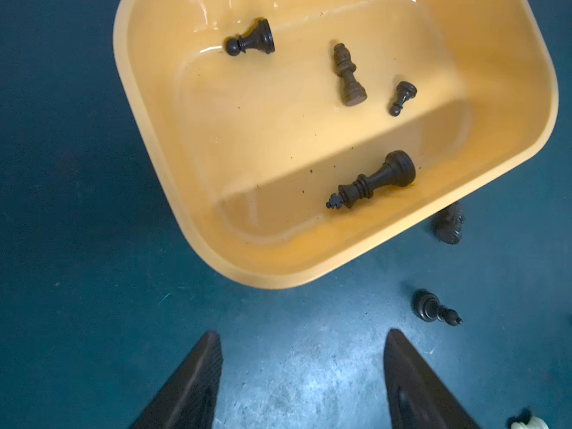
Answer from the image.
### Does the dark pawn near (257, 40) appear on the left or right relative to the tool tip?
It's left for the dark pawn near (257, 40).

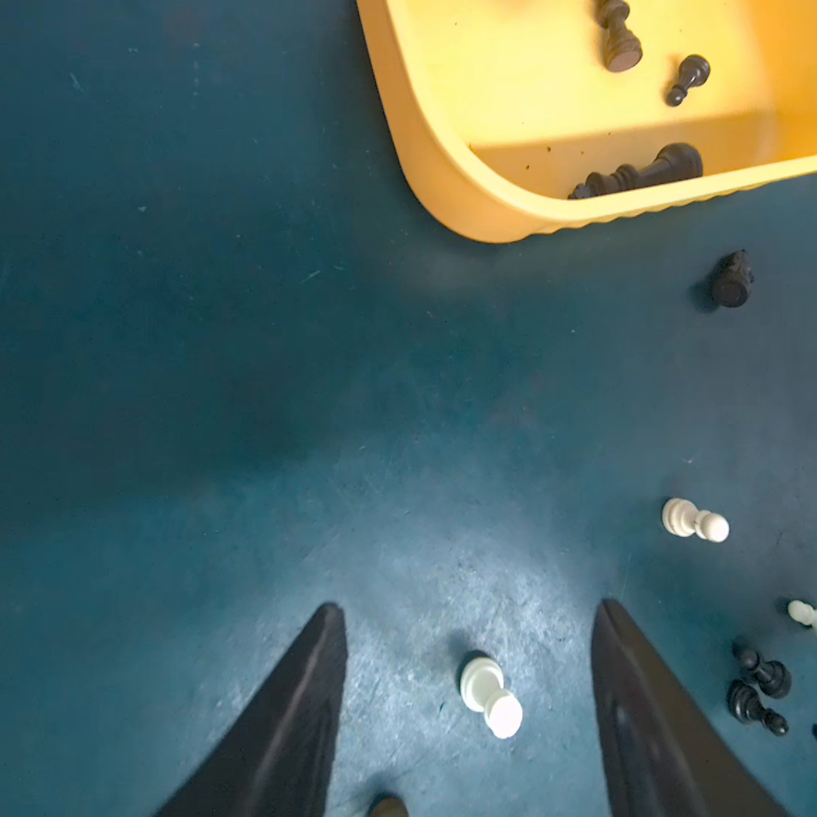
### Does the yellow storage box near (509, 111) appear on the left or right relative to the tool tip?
It's right for the yellow storage box near (509, 111).

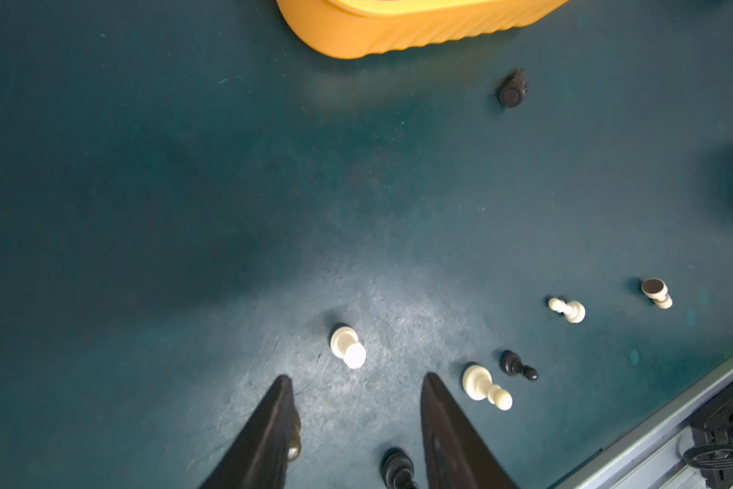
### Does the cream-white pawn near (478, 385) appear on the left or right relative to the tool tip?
It's right for the cream-white pawn near (478, 385).

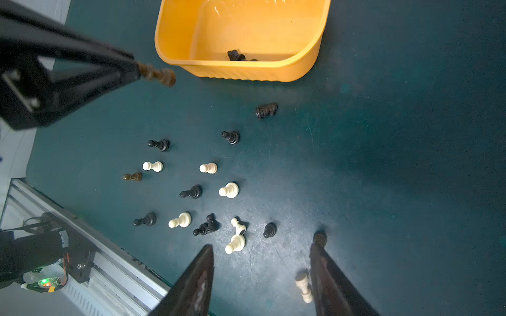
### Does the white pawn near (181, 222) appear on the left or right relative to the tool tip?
It's left for the white pawn near (181, 222).

